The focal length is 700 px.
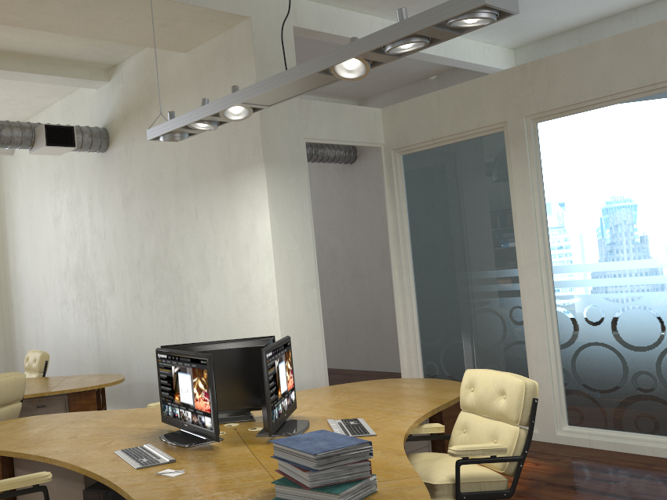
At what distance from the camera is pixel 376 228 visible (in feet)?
38.2

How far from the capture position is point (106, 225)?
8525 millimetres

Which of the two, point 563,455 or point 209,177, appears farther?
point 209,177

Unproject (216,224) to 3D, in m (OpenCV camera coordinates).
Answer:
(-1.17, -0.26, 7.00)

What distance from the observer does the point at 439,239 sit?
750 cm

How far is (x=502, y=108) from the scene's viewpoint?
22.6 feet

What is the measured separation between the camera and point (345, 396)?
17.8ft

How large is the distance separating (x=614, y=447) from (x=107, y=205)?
597 cm

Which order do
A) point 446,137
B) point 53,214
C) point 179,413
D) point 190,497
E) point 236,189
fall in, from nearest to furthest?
1. point 190,497
2. point 179,413
3. point 236,189
4. point 446,137
5. point 53,214

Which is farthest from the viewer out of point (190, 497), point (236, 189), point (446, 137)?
point (446, 137)

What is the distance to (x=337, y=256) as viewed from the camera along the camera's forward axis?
12226mm

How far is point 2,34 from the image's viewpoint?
6.71 meters

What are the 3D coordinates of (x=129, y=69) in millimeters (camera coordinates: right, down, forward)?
(-2387, -2146, 7988)

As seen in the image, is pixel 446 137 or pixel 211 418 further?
pixel 446 137

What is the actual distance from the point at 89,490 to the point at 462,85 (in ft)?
16.7

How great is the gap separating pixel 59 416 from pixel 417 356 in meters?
3.91

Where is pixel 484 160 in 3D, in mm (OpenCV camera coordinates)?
(1415, -858, 7126)

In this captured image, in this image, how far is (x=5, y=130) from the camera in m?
7.38

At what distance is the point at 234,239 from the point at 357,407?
2.48m

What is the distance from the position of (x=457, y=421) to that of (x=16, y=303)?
332 inches

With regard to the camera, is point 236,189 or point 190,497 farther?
point 236,189

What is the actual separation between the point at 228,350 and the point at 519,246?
3.25 metres

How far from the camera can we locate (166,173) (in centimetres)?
756
